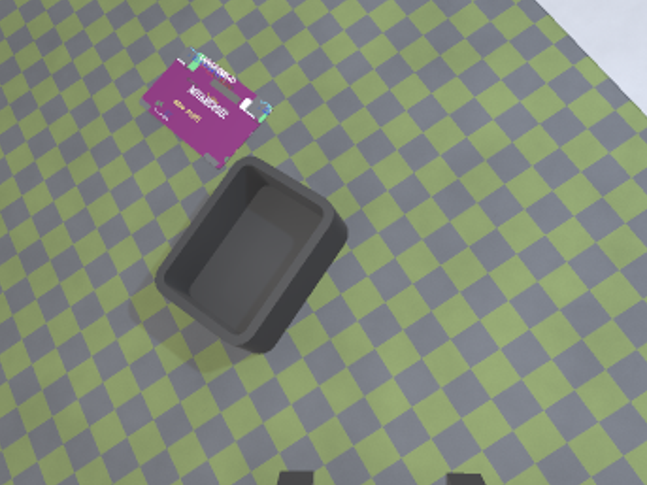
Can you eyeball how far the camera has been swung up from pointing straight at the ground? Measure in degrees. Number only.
23
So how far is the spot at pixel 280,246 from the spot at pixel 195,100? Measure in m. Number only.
0.13
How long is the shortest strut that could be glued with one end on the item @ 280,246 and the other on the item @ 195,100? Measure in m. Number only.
0.03
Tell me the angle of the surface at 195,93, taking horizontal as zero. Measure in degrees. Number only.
0
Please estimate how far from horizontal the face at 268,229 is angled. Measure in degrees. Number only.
0
